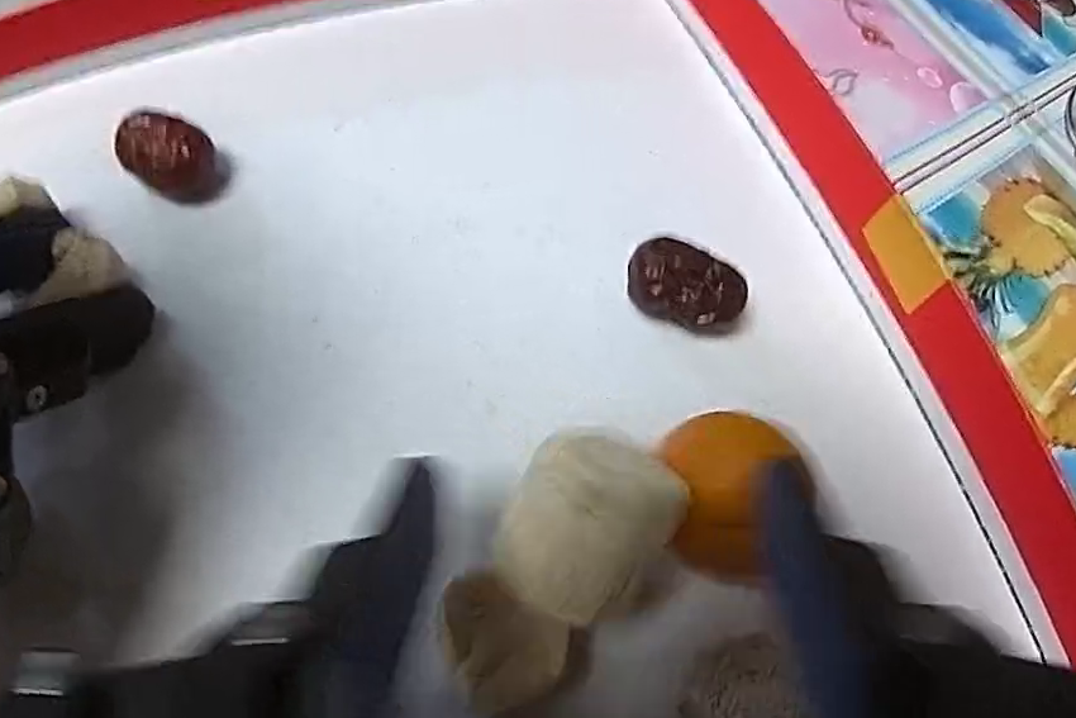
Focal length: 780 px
the wrinkled dark red date @ (680, 284) maximum length (mm): 26
breadth of the wrinkled dark red date @ (680, 284) (mm): 16
